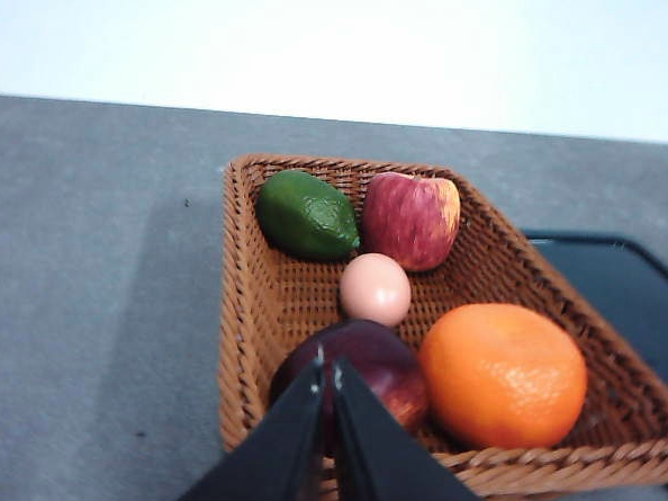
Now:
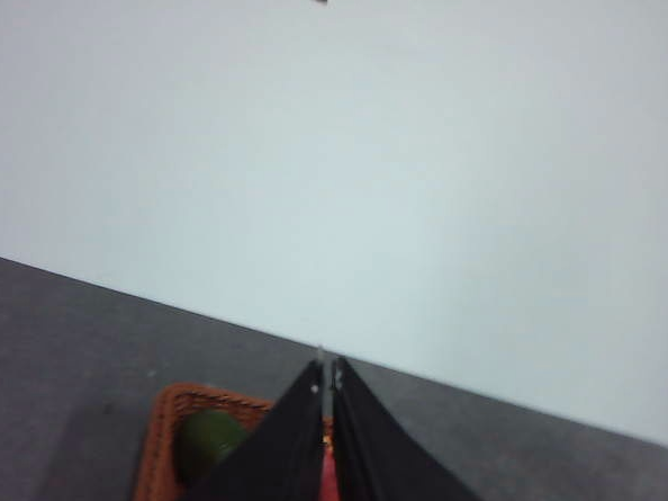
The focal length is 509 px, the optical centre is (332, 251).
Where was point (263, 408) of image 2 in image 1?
[340, 164]
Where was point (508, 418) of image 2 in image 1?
[611, 154]
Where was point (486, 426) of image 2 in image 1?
[587, 164]
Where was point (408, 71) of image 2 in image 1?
out of view
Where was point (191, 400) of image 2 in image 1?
[262, 169]
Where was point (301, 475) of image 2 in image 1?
on the gripper
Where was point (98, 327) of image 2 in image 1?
[155, 139]
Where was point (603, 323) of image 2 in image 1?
out of view
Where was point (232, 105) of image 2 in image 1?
out of view
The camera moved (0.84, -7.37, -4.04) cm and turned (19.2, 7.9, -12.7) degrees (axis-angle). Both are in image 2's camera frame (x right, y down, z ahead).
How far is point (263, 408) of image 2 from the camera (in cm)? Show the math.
Same point in image 1: (340, 164)
Lens distortion: small
Without the rotation = (340, 164) rotated by (-19.2, -7.9, 12.7) degrees = (269, 331)
Parallax in y = 331 − 408 = -77 px
Pixels from centre = 331 − 251 = 80 px
Depth = (focal length × move down − pixels from centre × move ahead) / parallax = (509 × (-7.37) − 80 × (-4.04)) / (-77) = (-3751.33 − (-323.2)) / (-77) = -3428.13 / (-77) = 44.5 cm
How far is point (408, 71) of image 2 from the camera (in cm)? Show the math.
Same point in image 1: out of view, so can't triangulate
Depth ≈ 71.7 cm
